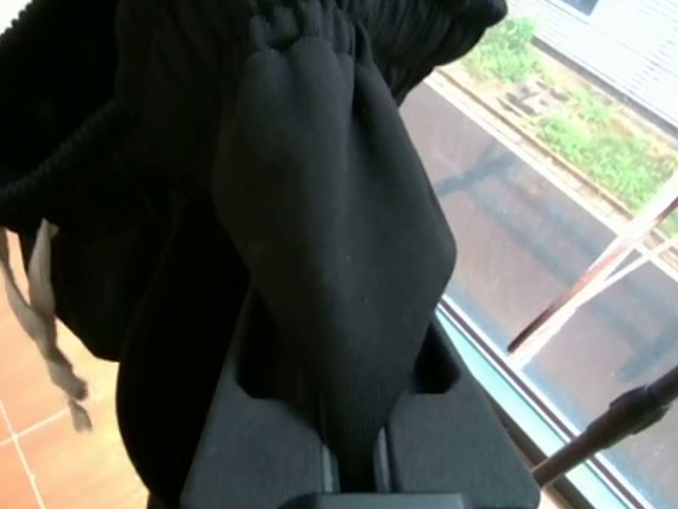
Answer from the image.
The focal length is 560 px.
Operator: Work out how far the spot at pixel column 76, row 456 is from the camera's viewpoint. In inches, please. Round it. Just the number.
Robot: 44
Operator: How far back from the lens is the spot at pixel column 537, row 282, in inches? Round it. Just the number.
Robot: 48
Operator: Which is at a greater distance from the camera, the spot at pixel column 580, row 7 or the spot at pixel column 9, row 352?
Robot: spot at pixel column 9, row 352
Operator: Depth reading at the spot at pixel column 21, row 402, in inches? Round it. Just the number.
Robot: 45
